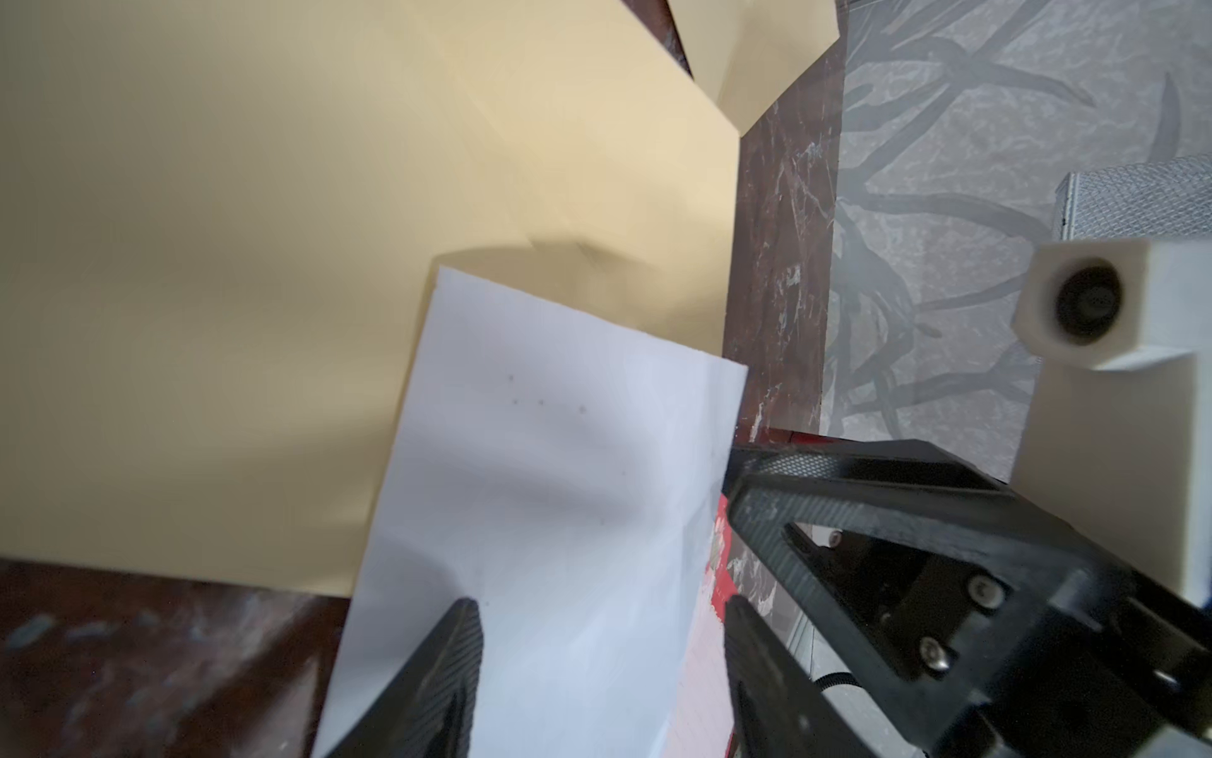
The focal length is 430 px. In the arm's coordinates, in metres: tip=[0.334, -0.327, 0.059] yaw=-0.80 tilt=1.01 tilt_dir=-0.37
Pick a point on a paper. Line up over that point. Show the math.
Paper: pixel (553, 482)
Where the gripper would land: (507, 571)
Offset right in the picture ~ 0.012 m
Offset up in the picture ~ 0.021 m
Picture right, in the arm's axes = (cos(yaw), sin(yaw)) = (cos(-0.80), sin(-0.80)) = (0.697, -0.717)
Picture up, in the arm's axes = (-sin(yaw), cos(yaw)) = (0.717, 0.697)
Move = offset right * picture right + offset up * picture up = 0.012 * (0.697, -0.717) + 0.021 * (0.717, 0.697) = (0.023, 0.006) m
Target = tip + move = (0.334, -0.327) + (0.023, 0.006) = (0.357, -0.321) m
Distance to move = sqrt(0.023**2 + 0.006**2) = 0.024 m
Already lined up (within 0.02 m)? 0.024 >= 0.02, so no
